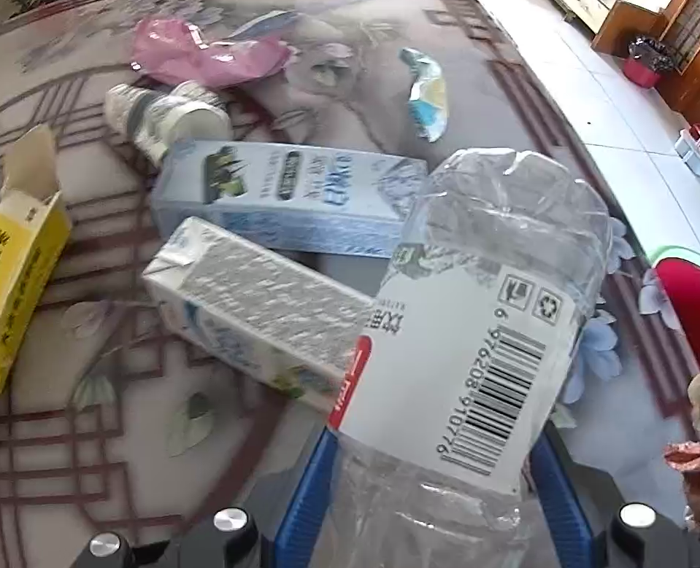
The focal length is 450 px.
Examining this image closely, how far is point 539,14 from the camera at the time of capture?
7.040ft

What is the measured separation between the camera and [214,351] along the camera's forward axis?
0.707ft

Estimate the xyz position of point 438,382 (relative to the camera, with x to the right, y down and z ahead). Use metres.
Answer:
(0.019, 0.021, 0.095)

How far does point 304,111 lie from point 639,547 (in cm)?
32.6

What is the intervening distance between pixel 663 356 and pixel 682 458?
0.122 meters

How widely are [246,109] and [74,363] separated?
0.697 ft

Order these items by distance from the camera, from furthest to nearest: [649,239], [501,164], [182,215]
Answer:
[649,239] > [182,215] > [501,164]

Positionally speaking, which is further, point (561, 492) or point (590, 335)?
point (590, 335)

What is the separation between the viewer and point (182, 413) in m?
0.206

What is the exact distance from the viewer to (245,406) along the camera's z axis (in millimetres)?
210

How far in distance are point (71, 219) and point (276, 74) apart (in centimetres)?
19.5

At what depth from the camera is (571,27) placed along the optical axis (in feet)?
6.985

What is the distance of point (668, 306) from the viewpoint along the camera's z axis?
260mm

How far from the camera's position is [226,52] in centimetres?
29.7

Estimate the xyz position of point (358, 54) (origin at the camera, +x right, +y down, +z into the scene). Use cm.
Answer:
(0.0, -20.5, 36.6)

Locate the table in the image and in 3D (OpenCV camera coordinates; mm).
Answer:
(74, 444), at (-148, 77, 191)

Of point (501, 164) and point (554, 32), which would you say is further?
point (554, 32)

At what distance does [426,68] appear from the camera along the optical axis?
12.42 inches
